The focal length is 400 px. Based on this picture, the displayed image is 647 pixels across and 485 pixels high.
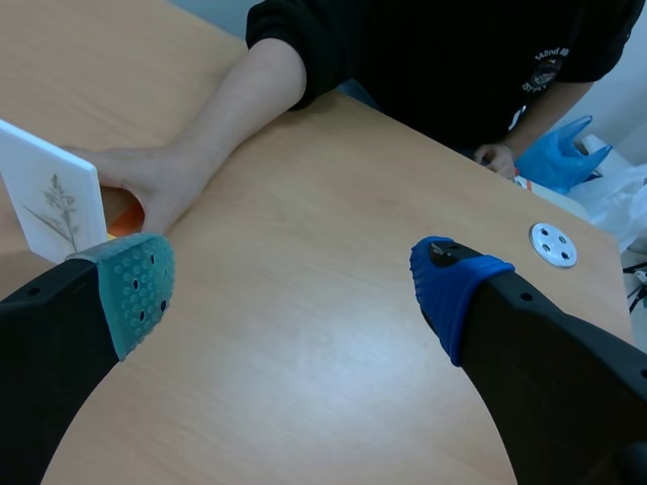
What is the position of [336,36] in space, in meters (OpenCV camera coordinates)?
(0.008, -0.253, 0.488)

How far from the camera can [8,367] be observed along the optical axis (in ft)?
0.233

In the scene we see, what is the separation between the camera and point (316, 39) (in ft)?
1.541

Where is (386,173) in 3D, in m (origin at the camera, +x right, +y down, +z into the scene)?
(0.077, -0.092, 0.543)

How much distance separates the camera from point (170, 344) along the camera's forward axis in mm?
330

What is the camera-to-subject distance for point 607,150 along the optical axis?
160.9cm

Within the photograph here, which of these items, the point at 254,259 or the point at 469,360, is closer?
the point at 469,360

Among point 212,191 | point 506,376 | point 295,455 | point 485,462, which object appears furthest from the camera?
point 212,191

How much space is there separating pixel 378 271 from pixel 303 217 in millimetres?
104

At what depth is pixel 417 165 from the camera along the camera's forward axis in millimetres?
575

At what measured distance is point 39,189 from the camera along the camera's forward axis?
267 mm

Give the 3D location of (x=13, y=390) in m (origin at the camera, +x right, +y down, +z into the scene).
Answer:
(-0.059, 0.028, 0.072)

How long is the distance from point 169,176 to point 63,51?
0.918 feet

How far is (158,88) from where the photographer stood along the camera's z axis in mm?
498

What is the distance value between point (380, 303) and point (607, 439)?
1.176 ft

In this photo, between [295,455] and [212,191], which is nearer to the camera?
[295,455]

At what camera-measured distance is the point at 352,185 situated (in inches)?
20.01

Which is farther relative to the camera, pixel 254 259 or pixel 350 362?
pixel 254 259

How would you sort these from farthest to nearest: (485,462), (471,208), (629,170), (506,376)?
1. (629,170)
2. (471,208)
3. (485,462)
4. (506,376)

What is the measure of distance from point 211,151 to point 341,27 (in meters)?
0.237

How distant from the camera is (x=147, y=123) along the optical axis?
0.459 m

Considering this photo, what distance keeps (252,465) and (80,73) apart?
1.570 feet

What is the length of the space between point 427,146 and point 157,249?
552mm
